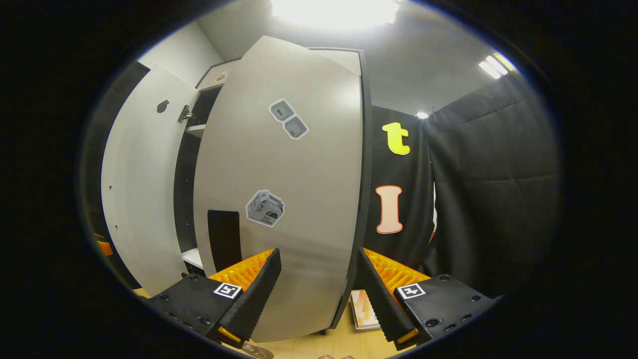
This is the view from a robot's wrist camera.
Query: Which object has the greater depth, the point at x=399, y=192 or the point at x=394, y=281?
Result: The point at x=399, y=192.
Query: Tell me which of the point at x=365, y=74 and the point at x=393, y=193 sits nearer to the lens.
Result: The point at x=365, y=74.
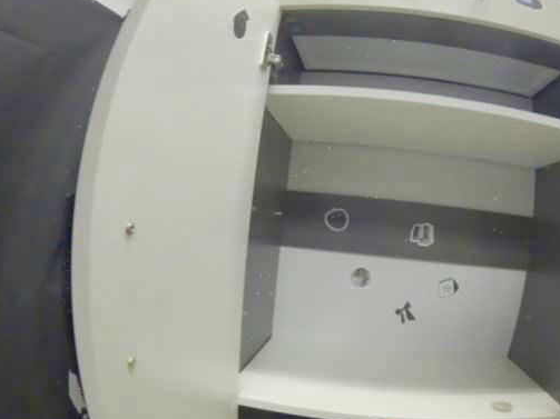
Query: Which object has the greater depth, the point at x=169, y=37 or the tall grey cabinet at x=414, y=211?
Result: The tall grey cabinet at x=414, y=211.
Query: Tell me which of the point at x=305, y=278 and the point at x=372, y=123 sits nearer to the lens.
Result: The point at x=372, y=123.
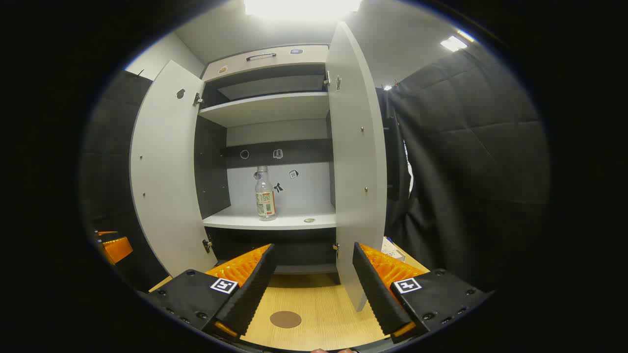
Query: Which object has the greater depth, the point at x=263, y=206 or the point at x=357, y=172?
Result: The point at x=263, y=206.
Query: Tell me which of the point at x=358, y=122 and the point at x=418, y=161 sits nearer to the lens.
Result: The point at x=358, y=122.
